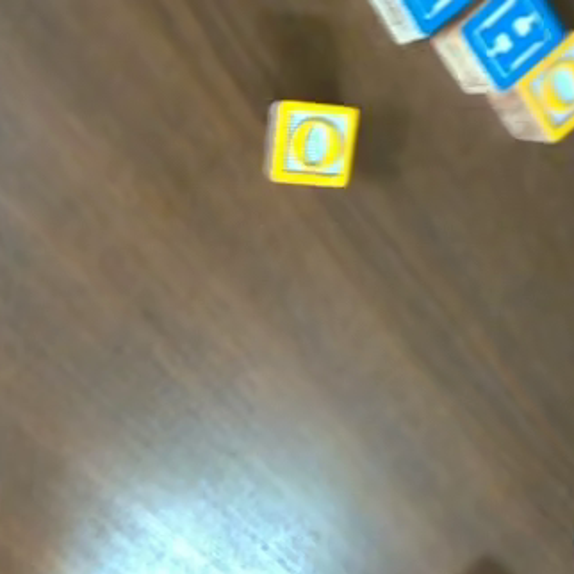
- How far does the camera sit from the yellow cube seen at (312, 134)? Tell me briefly.
- The yellow cube seen at (312, 134) has a depth from the camera of 0.219 m.
- Can you estimate how wide the yellow cube seen at (312, 134) actually is? Tell me briefly.
- The true width of the yellow cube seen at (312, 134) is 0.033 m.
